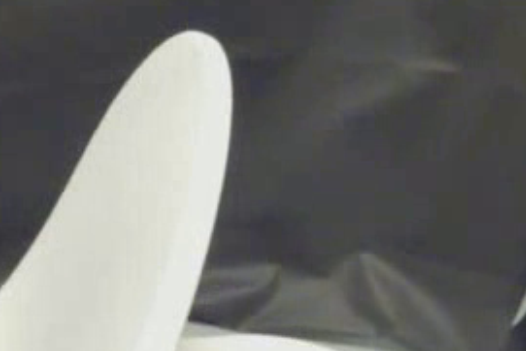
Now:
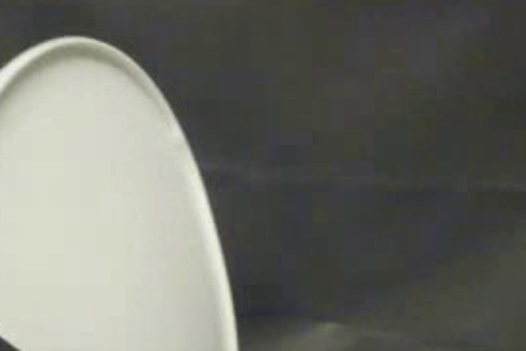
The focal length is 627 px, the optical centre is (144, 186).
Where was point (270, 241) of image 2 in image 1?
[10, 160]
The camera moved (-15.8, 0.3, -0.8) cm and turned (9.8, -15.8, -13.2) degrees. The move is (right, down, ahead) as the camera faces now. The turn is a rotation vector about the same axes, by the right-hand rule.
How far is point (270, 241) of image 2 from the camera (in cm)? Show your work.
Match in image 1: (10, 160)
Lens distortion: too large to triangulate
Depth by eye ≈ 105.8 cm
